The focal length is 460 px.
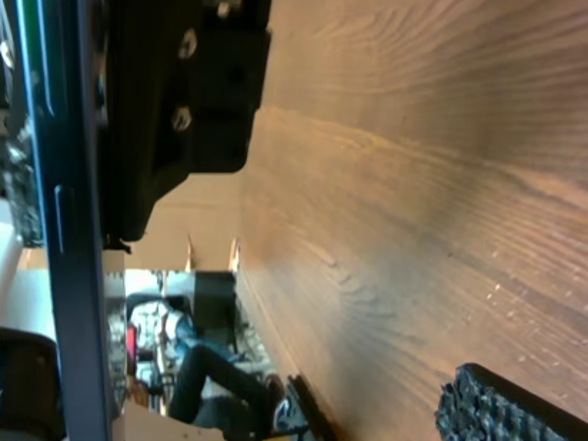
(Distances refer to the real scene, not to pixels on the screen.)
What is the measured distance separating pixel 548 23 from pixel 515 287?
167 mm

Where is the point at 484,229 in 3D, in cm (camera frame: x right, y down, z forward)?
(13.4, 0.6, 35.2)

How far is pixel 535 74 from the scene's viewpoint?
314 millimetres

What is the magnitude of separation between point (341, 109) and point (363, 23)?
0.095m

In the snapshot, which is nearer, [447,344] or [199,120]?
[199,120]

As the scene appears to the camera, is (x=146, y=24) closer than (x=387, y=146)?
Yes

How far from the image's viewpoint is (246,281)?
0.921m

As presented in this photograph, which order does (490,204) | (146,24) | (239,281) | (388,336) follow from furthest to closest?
(239,281), (388,336), (490,204), (146,24)

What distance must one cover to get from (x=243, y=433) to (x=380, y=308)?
0.219 m

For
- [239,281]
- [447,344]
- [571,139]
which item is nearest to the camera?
[571,139]

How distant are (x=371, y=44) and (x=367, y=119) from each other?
3.03 inches

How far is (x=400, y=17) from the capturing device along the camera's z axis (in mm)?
448

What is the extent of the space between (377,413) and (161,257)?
67.5 cm

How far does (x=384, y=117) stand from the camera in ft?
1.544

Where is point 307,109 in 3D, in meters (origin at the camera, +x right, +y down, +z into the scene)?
(0.017, -0.154, 0.647)

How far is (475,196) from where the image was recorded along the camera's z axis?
36.0cm

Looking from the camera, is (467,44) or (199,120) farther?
(467,44)

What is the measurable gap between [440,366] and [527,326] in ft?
0.315

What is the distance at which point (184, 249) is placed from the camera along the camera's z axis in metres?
1.021

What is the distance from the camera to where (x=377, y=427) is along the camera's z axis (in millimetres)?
477

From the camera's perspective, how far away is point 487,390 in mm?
89

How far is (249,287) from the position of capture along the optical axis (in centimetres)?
89.9

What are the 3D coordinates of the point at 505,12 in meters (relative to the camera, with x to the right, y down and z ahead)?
(0.143, -0.142, 0.335)
